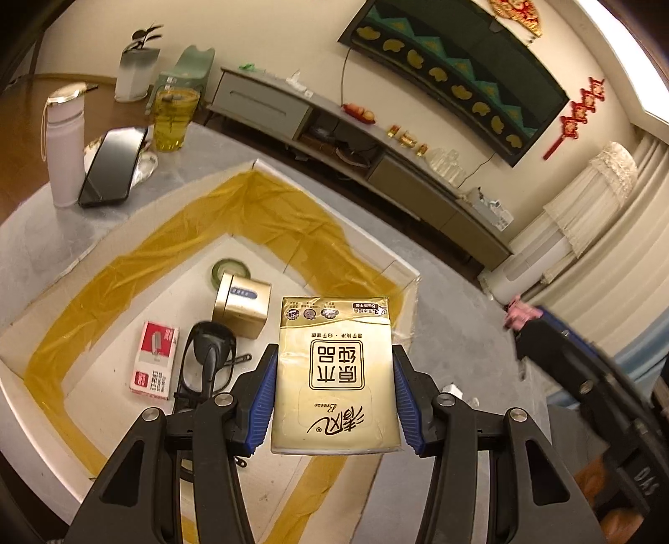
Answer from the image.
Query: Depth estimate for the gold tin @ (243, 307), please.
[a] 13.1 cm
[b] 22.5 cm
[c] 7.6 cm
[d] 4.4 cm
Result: b
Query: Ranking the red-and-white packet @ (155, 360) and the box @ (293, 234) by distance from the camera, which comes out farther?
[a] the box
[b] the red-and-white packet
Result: a
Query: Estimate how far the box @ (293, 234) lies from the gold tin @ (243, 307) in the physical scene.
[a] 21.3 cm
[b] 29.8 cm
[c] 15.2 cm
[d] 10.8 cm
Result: d
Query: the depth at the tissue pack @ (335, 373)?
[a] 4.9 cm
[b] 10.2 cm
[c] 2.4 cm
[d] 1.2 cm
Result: b
